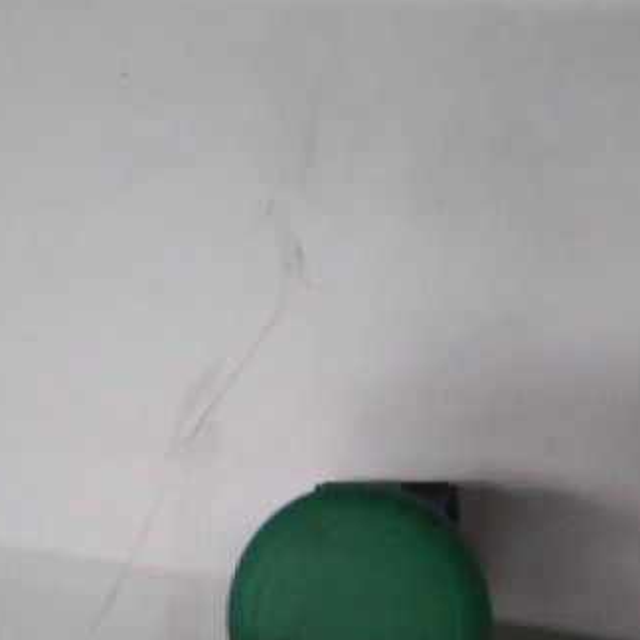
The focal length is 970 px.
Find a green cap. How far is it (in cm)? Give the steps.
Location: (362, 615)
Opposite edges: (228, 617), (490, 617)
Size in pixels = 490 − 228 = 262 px
Real size ≈ 3.9 cm
Depth = focal length × real size ÷ size in pixels = 970 × 3.9 ÷ 262 = 14.4 cm
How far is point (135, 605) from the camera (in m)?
0.223
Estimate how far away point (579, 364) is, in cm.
21.6
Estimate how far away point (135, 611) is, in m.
0.223
